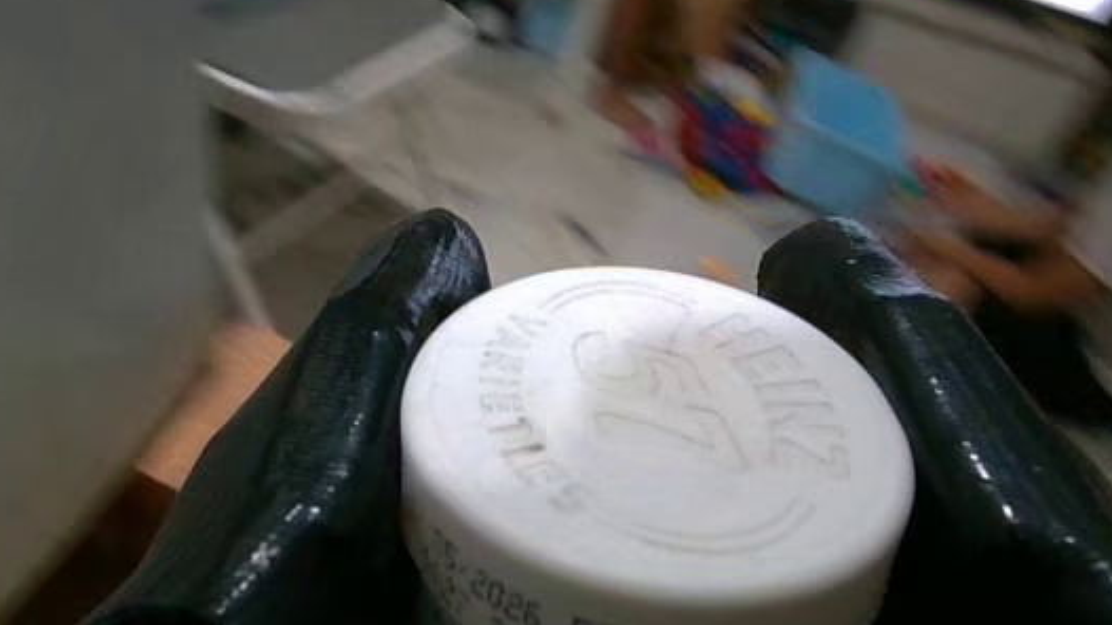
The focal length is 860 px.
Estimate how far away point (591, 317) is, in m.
0.073
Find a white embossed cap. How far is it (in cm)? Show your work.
Pixel: (661, 476)
Opposite edges: (406, 498), (910, 498)
Span in pixels = 910 − 406 = 504 px
True span ≈ 3.5 cm
Depth = focal length × true span / span in pixels = 860 × 3.5 / 504 = 6.0 cm
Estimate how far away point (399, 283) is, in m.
0.077
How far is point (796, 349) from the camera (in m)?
0.069
